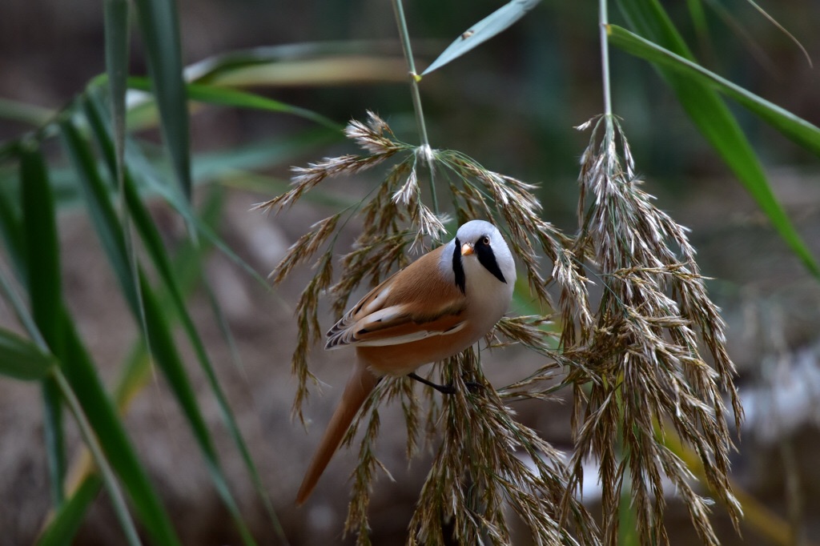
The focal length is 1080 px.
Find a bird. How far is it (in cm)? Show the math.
Position in the image: (416, 323)
Endpoints: (296, 503), (500, 232)
Size in the image = √((500 - 296)² + (503 - 232)²) = 339 px
True size ≈ 13.3 cm
Depth = focal length · true size / size in the image = 1080 · 13.3 / 339 = 42.4 cm
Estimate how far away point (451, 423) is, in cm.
43.2
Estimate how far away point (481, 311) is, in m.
0.410
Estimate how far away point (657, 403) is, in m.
0.391
